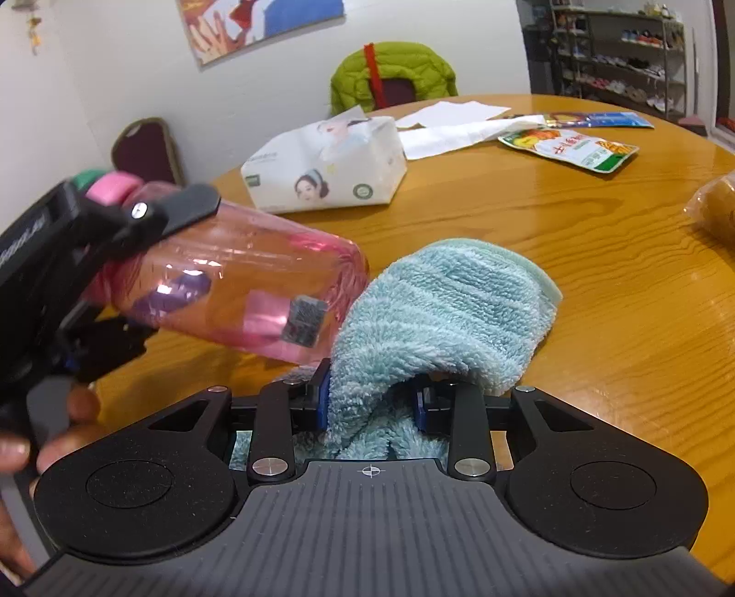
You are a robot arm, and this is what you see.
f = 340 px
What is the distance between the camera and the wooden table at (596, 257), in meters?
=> About 0.204 meters from the camera.
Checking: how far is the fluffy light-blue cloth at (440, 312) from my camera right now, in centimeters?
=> Roughly 11.6 centimeters.
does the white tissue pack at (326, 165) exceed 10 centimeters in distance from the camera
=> yes
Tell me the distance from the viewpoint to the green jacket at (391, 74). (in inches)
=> 47.1 inches or so.
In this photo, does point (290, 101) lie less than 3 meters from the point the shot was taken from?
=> yes
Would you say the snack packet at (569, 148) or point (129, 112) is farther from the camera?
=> That's point (129, 112).
